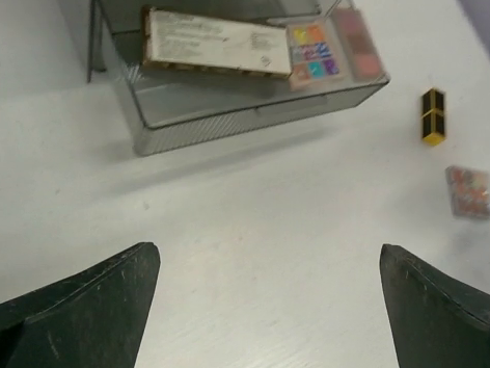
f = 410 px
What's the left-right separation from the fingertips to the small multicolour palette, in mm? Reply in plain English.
38 millimetres right to line up with the small multicolour palette.
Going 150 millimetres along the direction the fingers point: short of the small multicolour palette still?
yep
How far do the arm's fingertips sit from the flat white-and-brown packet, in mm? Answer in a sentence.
I estimate 255 millimetres.
